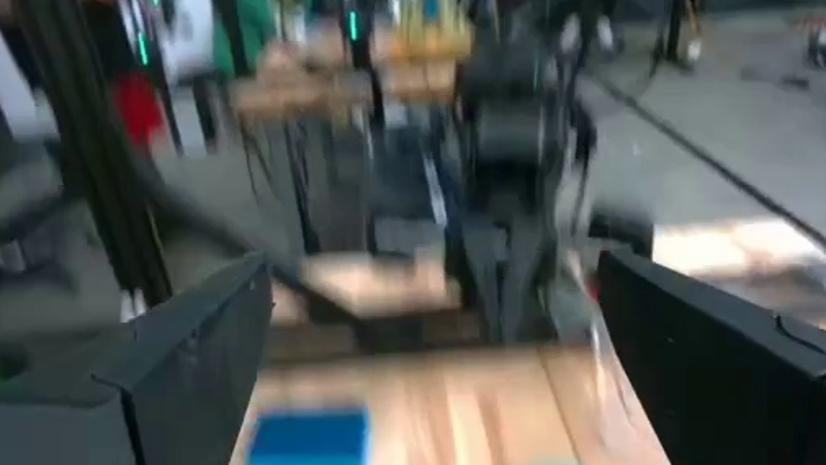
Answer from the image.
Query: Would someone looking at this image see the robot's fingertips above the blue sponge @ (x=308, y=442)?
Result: yes
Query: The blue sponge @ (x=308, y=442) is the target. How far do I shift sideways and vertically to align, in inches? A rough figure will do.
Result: left by 4 inches; down by 12 inches
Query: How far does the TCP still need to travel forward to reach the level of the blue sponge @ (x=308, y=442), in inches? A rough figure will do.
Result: 10 inches
